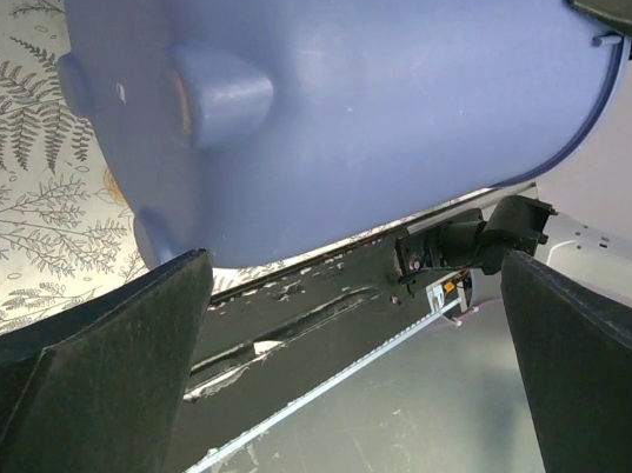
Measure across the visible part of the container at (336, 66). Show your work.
Physical size ~ 32.4 cm
Edge pixels: (62, 87), (616, 87)
Size in the image = 616 - 62 = 554 px
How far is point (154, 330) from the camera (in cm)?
10.9
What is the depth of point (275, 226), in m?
0.219
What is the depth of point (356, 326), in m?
0.566
